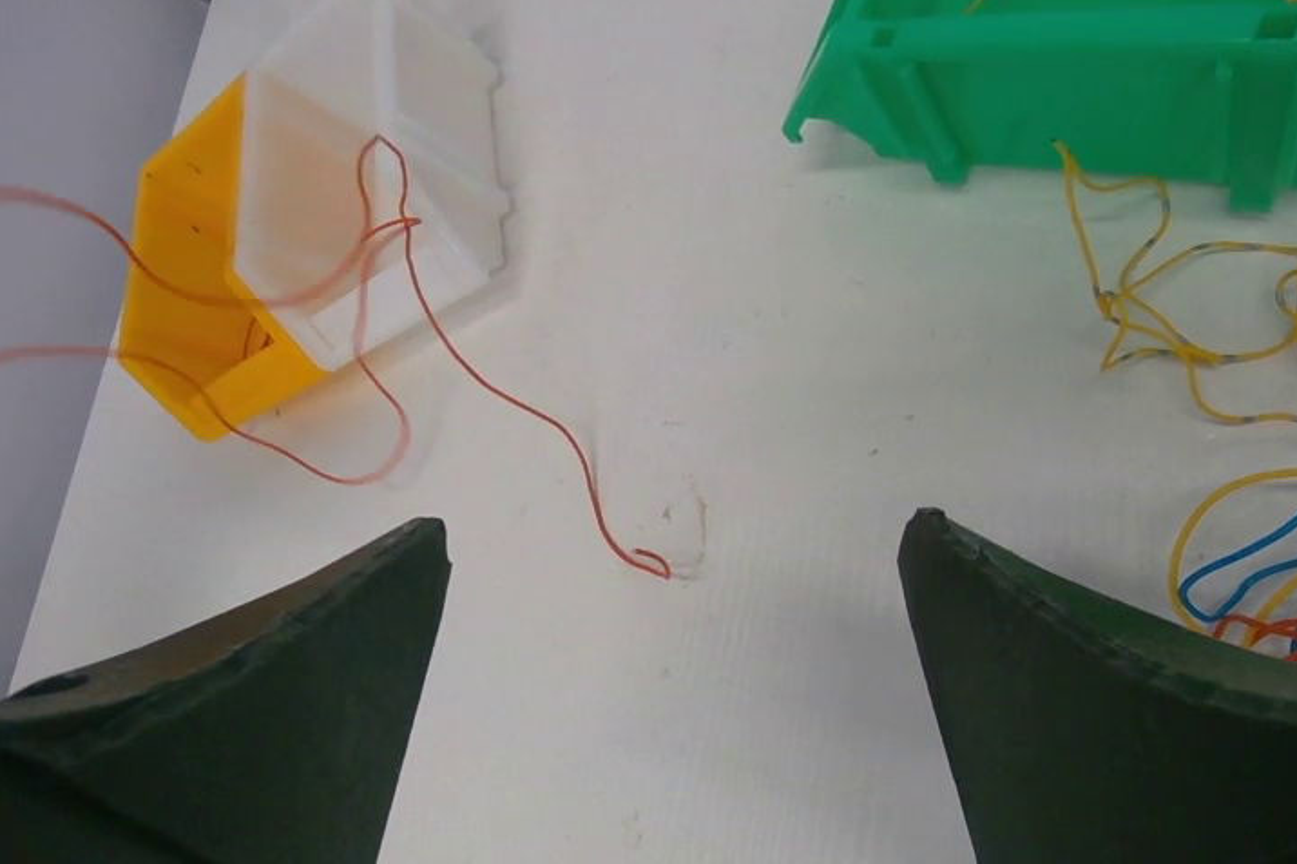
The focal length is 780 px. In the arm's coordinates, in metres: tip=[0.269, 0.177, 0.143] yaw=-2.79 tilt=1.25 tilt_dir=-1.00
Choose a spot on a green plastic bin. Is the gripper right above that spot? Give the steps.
Green plastic bin: at (1247, 93)
Spot straight below the gripper: (888, 590)
Error right in the picture ≈ 0.114 m
Error up in the picture ≈ 0.097 m
Picture right, in the arm's axes = (cos(yaw), sin(yaw)) = (cos(-2.79), sin(-2.79)) = (-0.939, -0.344)
Picture up, in the arm's axes = (-sin(yaw), cos(yaw)) = (0.344, -0.939)
Move = error right · picture right + error up · picture up = 0.114 · (-0.939, -0.344) + 0.097 · (0.344, -0.939) = (-0.074, -0.130) m
New position = tip + move = (0.269, 0.177) + (-0.074, -0.130) = (0.195, 0.047) m
Distance to move = √((-0.074)² + (-0.130)²) = 0.150 m
Lined up (within 0.02 m)? 0.150 ≥ 0.02, so no
